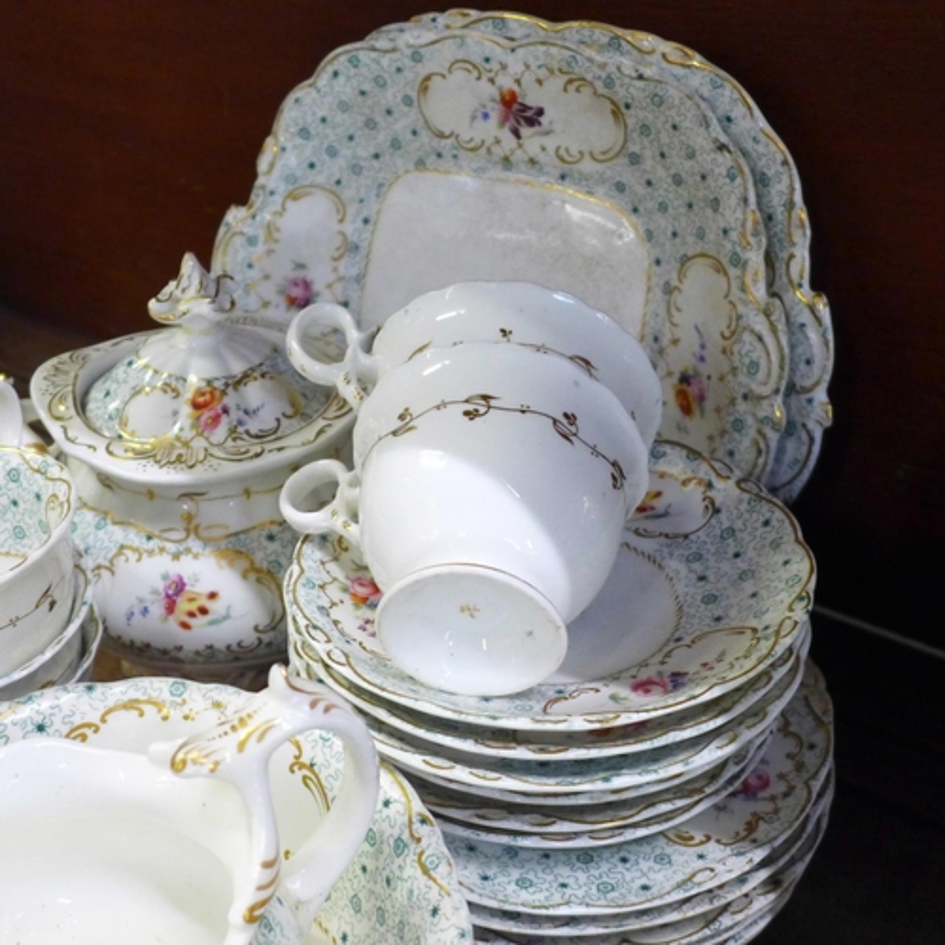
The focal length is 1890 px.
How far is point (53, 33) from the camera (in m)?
0.902
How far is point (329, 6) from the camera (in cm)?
78.9
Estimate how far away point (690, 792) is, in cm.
61.7
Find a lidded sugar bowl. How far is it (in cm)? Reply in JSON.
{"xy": [189, 477], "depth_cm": 68.2}
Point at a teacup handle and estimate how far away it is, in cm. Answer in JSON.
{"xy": [343, 369], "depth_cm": 66.8}
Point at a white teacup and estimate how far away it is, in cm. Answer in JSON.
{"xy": [484, 324], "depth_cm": 64.0}
